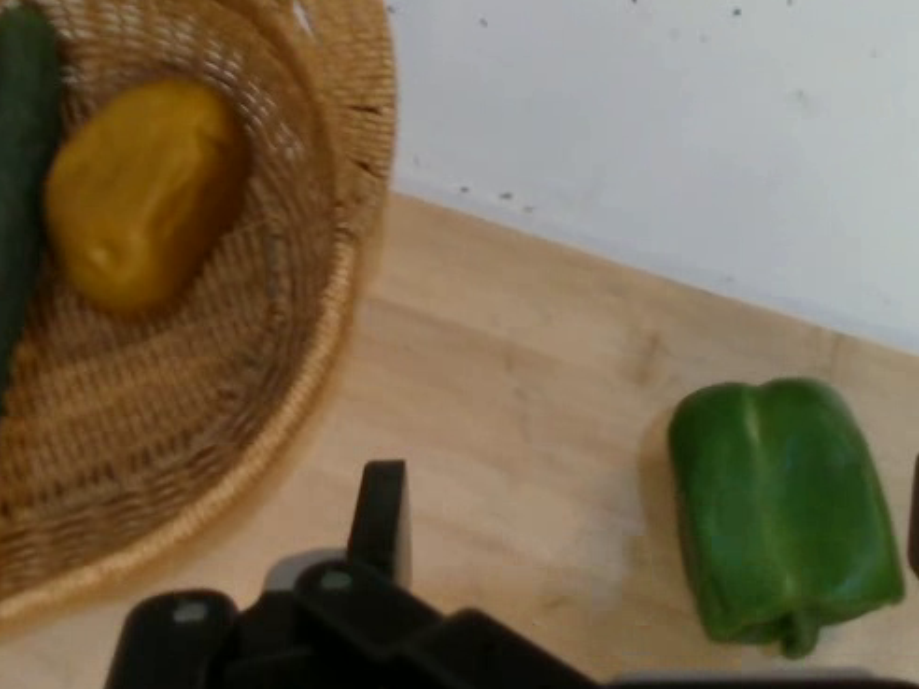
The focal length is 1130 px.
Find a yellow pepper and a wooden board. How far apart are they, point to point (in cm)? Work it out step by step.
Yellow pepper: at (144, 189), depth ≈ 40.5 cm
Wooden board: at (499, 411), depth ≈ 42.7 cm
Offset across the image ≈ 15.2 cm
Depth offset = 42.7 - 40.5 = 2.2 cm
Distance = √(offset across the image² + depth offset²) = √(15.2² + 2.2²) = 15.4 cm
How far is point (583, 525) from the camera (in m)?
0.41
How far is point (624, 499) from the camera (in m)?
0.41
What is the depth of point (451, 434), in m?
0.43
